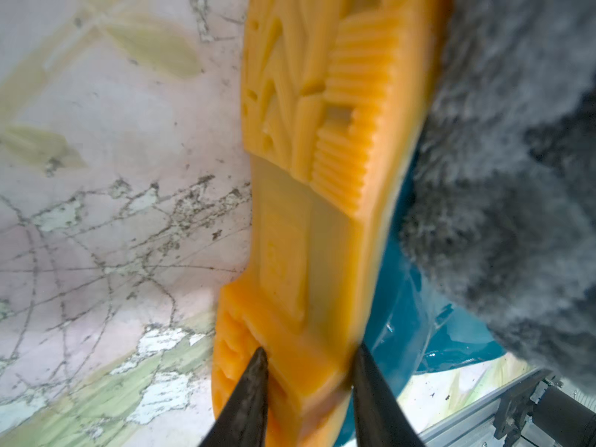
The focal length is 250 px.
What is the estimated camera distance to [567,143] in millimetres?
45

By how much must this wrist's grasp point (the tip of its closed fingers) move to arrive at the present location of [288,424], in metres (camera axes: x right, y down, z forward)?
(-0.008, 0.010, -0.017)

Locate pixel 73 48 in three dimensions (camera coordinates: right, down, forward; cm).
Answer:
(-6.6, -4.8, 7.6)

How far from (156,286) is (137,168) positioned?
4.4 cm

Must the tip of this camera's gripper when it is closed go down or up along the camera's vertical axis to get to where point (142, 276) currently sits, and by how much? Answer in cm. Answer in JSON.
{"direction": "up", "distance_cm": 2.9}

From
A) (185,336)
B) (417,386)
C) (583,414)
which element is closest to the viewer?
(185,336)

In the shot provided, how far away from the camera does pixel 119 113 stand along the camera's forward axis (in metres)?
0.084

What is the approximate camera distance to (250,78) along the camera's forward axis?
0.087m

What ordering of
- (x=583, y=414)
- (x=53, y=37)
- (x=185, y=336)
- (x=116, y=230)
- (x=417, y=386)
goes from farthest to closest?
1. (x=583, y=414)
2. (x=417, y=386)
3. (x=185, y=336)
4. (x=116, y=230)
5. (x=53, y=37)

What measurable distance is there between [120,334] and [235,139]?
87 mm

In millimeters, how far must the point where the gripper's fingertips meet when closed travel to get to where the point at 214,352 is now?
49

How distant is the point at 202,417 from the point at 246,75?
0.153 meters

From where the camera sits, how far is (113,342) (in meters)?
0.105

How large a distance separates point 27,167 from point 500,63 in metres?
0.126

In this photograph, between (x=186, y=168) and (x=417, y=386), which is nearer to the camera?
(x=186, y=168)

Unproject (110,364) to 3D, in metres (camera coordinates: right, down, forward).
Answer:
(-0.076, 0.054, 0.107)

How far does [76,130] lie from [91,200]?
0.021 metres

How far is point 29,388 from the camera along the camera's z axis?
9.8 centimetres

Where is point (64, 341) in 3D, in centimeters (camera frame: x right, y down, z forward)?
(-8.6, 4.1, 9.8)

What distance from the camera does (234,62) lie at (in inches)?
3.65

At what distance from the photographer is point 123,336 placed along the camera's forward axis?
0.348 ft

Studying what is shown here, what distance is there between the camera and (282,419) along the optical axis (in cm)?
8.1

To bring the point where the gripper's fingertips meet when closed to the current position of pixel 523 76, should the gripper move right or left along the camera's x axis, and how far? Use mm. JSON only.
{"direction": "right", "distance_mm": 37}

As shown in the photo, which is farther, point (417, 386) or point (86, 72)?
point (417, 386)

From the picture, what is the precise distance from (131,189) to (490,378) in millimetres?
397

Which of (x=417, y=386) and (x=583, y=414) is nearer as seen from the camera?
(x=417, y=386)

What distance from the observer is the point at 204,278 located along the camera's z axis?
113 millimetres
